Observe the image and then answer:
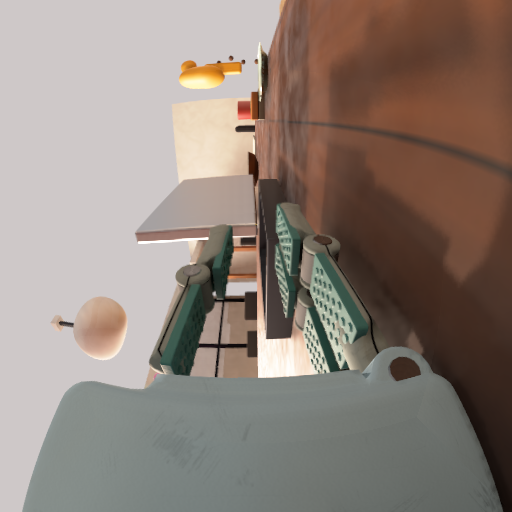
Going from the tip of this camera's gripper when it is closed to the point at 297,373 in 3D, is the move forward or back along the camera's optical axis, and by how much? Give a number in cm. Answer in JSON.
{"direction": "forward", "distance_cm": 8.7}

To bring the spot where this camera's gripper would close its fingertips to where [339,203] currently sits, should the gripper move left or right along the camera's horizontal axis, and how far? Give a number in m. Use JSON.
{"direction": "right", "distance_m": 0.041}

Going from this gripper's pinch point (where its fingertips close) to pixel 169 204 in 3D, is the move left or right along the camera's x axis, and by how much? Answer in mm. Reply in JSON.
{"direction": "left", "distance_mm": 95}

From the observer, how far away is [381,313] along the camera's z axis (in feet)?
0.23

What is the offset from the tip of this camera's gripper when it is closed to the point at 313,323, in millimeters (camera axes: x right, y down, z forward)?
(23, 29, -42)

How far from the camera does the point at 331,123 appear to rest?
4.18 inches

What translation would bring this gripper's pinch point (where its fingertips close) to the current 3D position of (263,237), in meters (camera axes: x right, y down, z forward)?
(0.014, -0.030, 0.282)

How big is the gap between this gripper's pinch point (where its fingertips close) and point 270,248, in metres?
0.07

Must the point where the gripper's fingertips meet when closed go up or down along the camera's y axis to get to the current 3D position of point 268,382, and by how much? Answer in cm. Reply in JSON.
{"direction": "down", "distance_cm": 2.7}

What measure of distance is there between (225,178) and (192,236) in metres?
0.17

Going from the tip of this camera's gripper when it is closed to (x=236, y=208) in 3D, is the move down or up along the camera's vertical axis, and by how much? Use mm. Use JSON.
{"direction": "up", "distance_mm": 43}

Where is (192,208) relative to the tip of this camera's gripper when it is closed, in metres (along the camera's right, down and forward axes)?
(-0.063, -0.046, 0.101)

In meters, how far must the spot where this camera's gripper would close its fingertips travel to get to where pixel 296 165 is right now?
0.12

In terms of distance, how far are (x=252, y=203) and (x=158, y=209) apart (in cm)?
10.1

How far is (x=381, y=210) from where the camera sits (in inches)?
2.74

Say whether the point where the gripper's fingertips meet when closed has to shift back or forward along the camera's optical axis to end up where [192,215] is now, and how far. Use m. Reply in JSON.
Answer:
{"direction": "forward", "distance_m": 0.085}

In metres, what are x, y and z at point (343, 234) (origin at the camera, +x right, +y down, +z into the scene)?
(0.041, -0.010, 0.105)

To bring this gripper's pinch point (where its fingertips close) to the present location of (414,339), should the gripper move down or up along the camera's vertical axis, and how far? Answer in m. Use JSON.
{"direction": "down", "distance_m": 0.025}

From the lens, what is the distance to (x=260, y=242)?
41.7 centimetres
